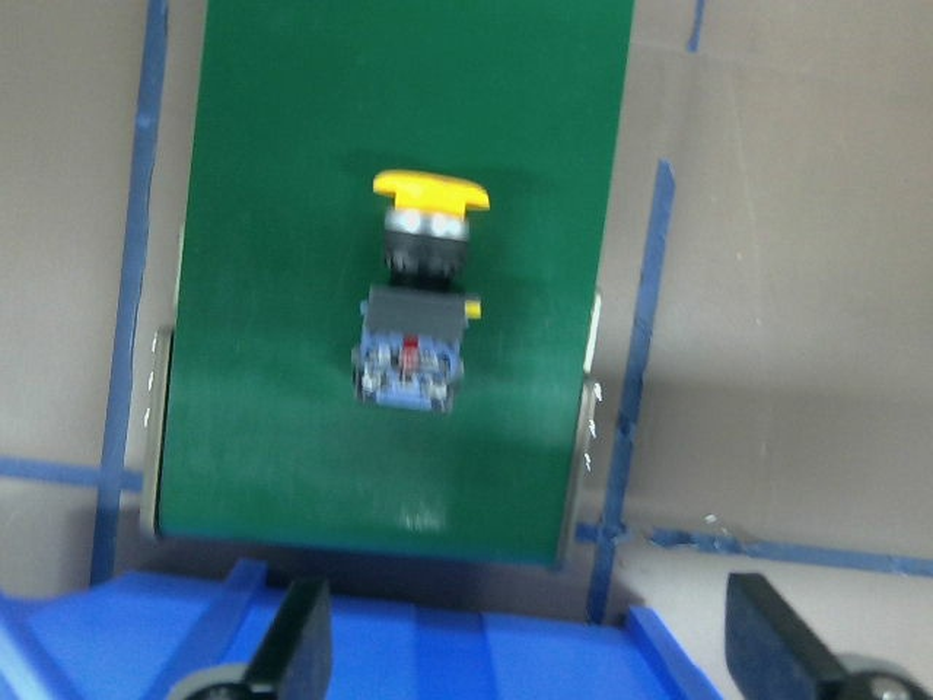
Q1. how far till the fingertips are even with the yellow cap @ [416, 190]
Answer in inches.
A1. 3.2 in.

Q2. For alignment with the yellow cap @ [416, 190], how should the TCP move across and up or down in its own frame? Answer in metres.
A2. Left 0.032 m, up 0.104 m.

